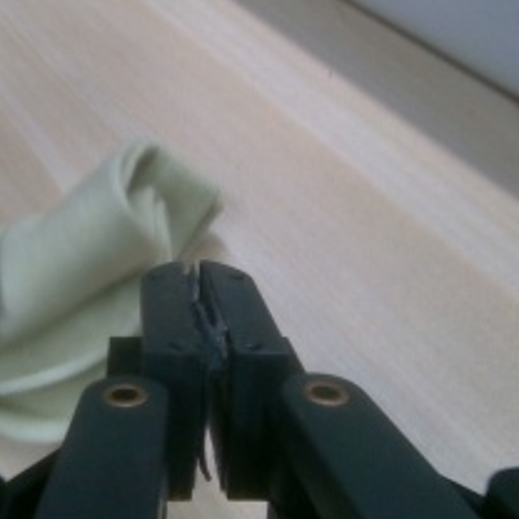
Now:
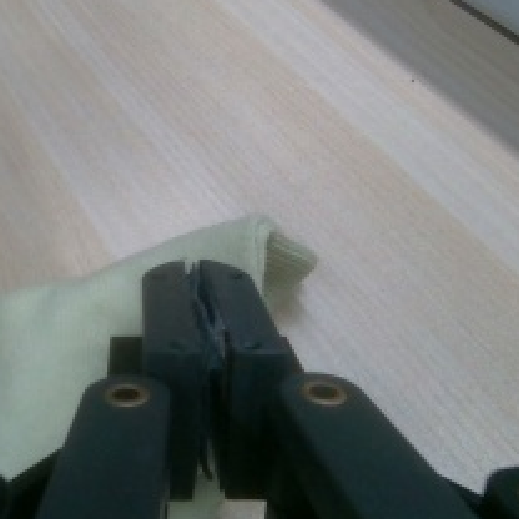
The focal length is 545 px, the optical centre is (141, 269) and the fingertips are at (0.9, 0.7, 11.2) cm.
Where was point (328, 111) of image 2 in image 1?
[261, 101]
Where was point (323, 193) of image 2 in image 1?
[257, 166]
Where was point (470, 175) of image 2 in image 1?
[375, 145]
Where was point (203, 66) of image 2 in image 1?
[157, 71]
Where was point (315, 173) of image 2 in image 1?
[251, 151]
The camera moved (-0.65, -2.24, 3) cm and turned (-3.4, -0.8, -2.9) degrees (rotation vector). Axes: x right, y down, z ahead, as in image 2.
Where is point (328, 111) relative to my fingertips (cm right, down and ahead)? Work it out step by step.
In image 1: (261, 101)
Lens distortion: small
Corrected for the turn = (261, 101) rotated by (3.4, 0.8, 2.9) degrees = (281, 71)
Shift in x = 281 - 328 = -47 px
Pixels from centre = 281 - 141 = 140 px
Depth = (focal length * move right - pixels from centre * move ahead) / shift = (545 * (-0.65) - 140 * 3) / (-47) = (-354.25 - 420) / (-47) = -774.25 / (-47) = 16.5 cm
Right of the camera = (x - centre x) * depth / focal length = (328 - 141) * 16.5 / 545 = 5.7 cm
Down from the camera = (y - centre y) * depth / focal length = (111 - 269) * 16.5 / 545 = -4.8 cm
From the fingertips = (right, down, depth) - fingertips = (5.7, -4.8, 16.5) - (0.9, 0.7, 11.2) = (4.8, -5.5, 5.3) cm
Would the fingertips close on that exact spot? no
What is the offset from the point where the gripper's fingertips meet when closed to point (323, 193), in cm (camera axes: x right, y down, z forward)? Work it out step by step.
In image 1: (257, 166)
Lens distortion: small
Corrected for the turn = (257, 166) rotated by (3.4, 0.8, 2.9) degrees = (272, 138)
Shift in y = 138 - 193 = -55 px
Pixels from centre = 138 - 269 = -131 px
Depth = (focal length * move down - pixels from centre * move ahead) / shift = (545 * (-2.24) - (-131) * 3) / (-55) = (-1220.8 - (-393)) / (-55) = -827.8 / (-55) = 15.1 cm
Right of the camera = (x - centre x) * depth / focal length = (323 - 141) * 15.1 / 545 = 5.0 cm
Down from the camera = (y - centre y) * depth / focal length = (193 - 269) * 15.1 / 545 = -2.1 cm
From the fingertips = (right, down, depth) - fingertips = (5.0, -2.1, 15.1) - (0.9, 0.7, 11.2) = (4.1, -2.8, 3.9) cm
Would the fingertips close on that exact spot? no
